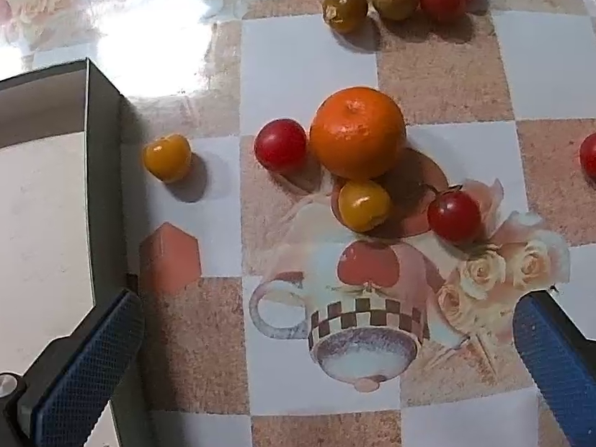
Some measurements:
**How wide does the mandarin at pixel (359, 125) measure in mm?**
37 millimeters

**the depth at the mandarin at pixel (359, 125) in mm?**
167 millimeters

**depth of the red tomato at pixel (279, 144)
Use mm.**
181 millimeters

